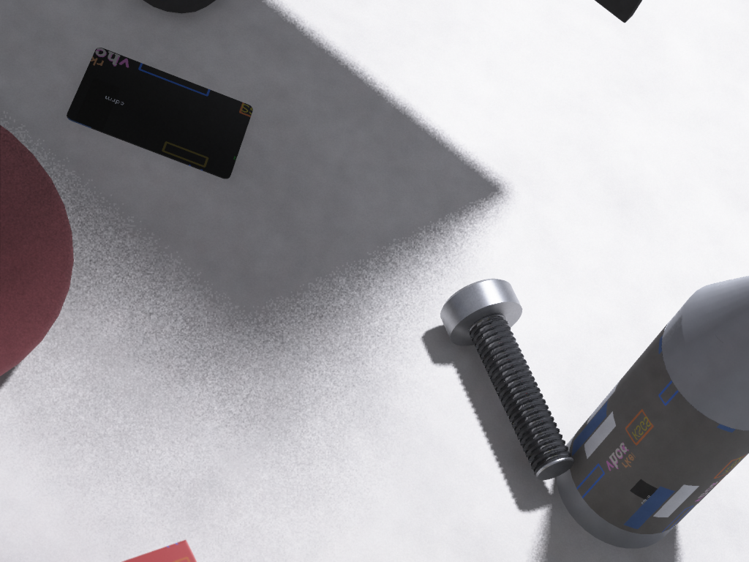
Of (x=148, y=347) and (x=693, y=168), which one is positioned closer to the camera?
(x=148, y=347)

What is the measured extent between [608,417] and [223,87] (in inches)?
10.75

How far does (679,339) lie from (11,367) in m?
0.28

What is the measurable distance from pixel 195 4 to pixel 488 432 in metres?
0.28

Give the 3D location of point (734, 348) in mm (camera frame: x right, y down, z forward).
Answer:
(146, 28, 673)

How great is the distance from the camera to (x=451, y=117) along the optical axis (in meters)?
0.91

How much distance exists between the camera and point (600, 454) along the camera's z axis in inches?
29.45

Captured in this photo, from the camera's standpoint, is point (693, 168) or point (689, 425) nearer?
point (689, 425)

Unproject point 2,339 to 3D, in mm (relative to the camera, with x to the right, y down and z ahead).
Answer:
(-160, 25, 710)

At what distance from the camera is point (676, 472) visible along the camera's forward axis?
0.72 m

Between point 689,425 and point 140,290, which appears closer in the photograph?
point 689,425

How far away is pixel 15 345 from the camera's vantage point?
2.318 feet

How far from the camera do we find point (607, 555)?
77.1 centimetres

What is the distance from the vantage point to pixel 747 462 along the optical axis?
0.83m

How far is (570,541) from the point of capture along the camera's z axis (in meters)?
0.77

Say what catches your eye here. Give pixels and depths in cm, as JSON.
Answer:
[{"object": "card", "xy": [161, 113], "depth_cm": 83.7}]

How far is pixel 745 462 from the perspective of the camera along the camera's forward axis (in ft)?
2.73

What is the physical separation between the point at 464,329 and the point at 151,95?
0.660 ft
